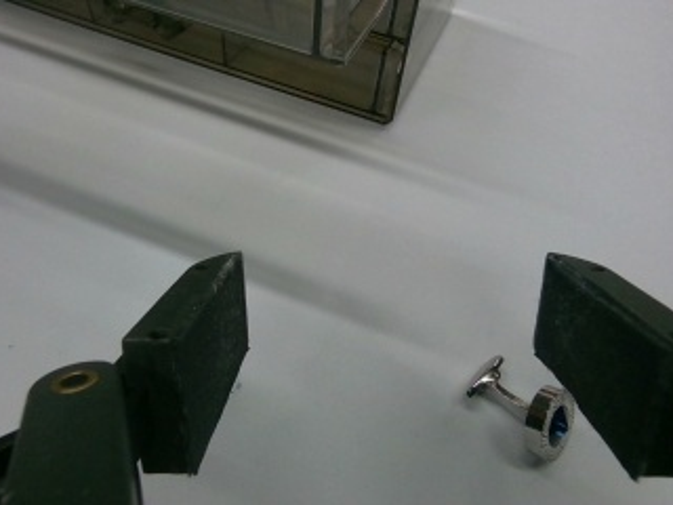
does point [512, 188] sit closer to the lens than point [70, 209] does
no

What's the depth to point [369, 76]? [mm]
186 millimetres

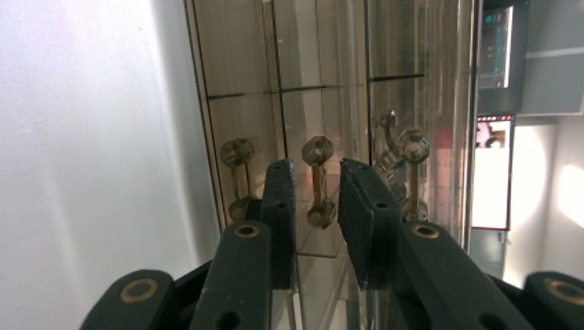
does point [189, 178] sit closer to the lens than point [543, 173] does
yes

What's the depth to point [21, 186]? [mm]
71 millimetres

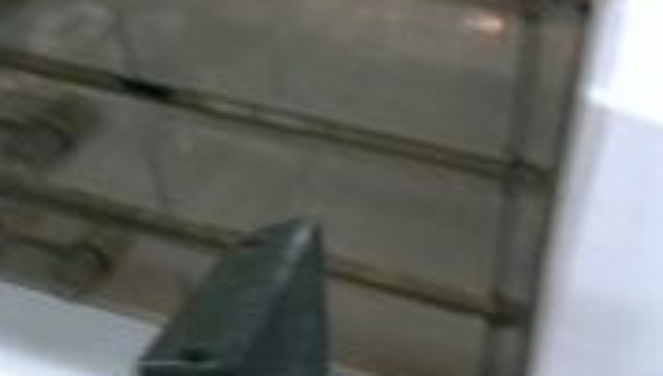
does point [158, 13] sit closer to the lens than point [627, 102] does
yes

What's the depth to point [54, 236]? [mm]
199 millimetres

